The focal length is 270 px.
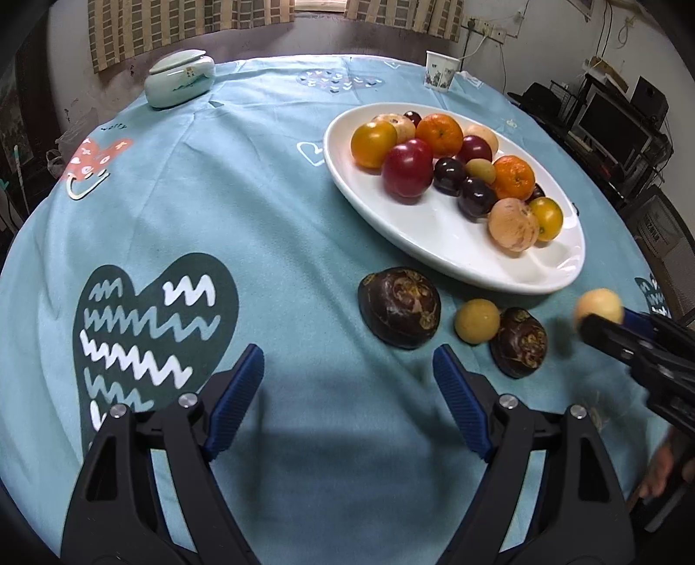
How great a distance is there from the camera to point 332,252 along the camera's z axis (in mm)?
168

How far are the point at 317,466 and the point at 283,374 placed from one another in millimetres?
50

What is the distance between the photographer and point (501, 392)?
0.420 ft

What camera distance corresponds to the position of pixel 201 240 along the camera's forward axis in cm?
16.6

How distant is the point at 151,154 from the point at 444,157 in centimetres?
31.4

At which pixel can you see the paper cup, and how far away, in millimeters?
[441, 72], 393 millimeters

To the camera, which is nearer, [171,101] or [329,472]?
[329,472]

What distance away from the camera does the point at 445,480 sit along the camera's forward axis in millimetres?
99

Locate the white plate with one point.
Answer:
[435,244]

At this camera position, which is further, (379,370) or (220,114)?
(220,114)

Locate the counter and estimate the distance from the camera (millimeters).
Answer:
[183,183], 198 millimeters

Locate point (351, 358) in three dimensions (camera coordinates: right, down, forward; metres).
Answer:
(0.002, 0.043, 0.134)

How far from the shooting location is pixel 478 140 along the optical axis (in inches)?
8.46

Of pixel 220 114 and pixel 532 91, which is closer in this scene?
pixel 220 114

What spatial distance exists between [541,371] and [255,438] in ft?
0.59

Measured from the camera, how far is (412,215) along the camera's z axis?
190 mm

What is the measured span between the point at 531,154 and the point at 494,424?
1.386ft

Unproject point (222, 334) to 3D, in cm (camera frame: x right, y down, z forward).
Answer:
(-6.9, 3.2, 13.3)

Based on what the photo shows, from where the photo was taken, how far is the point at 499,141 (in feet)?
0.85

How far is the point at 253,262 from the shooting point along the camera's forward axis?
161mm
